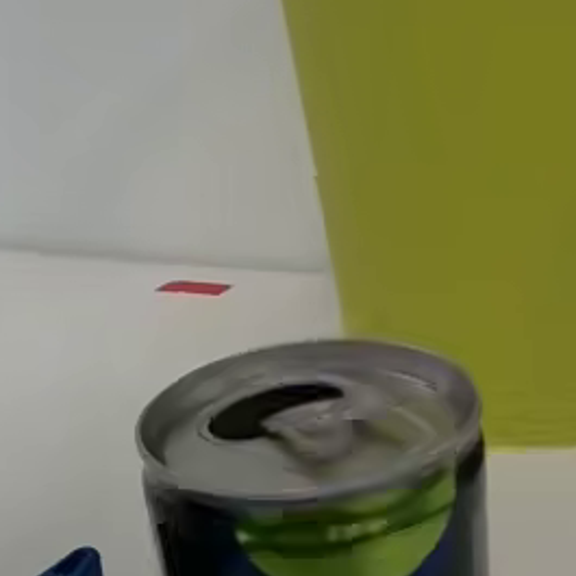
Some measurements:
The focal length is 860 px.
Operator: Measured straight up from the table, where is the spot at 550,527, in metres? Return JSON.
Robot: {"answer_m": 0.000}
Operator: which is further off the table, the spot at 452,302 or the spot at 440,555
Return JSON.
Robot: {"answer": "spot at 440,555"}
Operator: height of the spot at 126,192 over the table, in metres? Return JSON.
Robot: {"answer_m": 0.049}
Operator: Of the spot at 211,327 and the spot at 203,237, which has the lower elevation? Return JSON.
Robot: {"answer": "spot at 211,327"}
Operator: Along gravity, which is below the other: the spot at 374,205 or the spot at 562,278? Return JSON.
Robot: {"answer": "spot at 562,278"}
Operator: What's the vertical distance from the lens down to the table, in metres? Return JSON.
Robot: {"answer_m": 0.162}
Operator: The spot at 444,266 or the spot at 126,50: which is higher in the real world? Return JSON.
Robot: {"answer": "spot at 126,50"}
